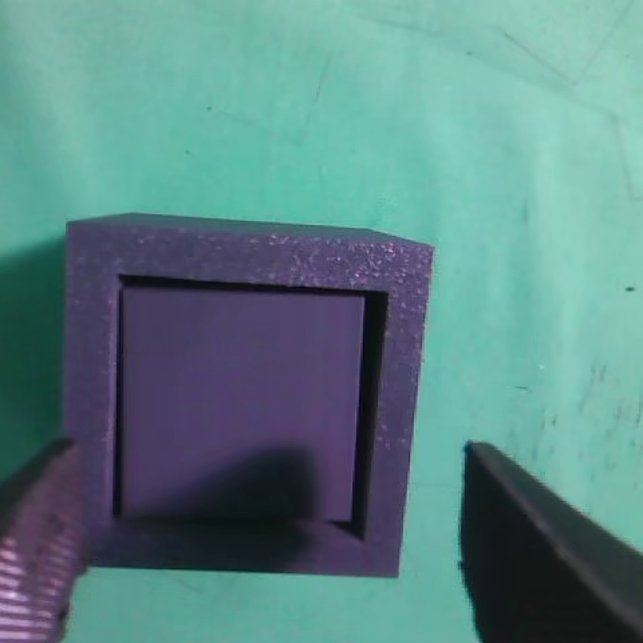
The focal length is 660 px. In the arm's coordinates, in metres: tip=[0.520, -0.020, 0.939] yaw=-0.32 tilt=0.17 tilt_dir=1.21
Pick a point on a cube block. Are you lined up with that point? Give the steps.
Cube block: at (237, 402)
Going straight down, the gripper lands at: (262, 370)
Gap right in the image ~ -0.006 m
Gap up in the image ~ -0.007 m
Image right, in the arm's axes = (cos(yaw), sin(yaw)) = (cos(-0.32), sin(-0.32)) = (0.949, -0.315)
Image up, in the arm's axes = (-sin(yaw), cos(yaw)) = (0.315, 0.949)
Move = gap right * image right + gap up * image up = -0.006 * (0.949, -0.315) + (-0.007) * (0.315, 0.949) = (-0.008, -0.005) m
New position = tip + move = (0.520, -0.020) + (-0.008, -0.005) = (0.512, -0.025) m
Length of the move = sqrt((-0.008)**2 + (-0.005)**2) = 0.009 m
Lined up (within 0.02 m)? 0.009 < 0.02, so yes
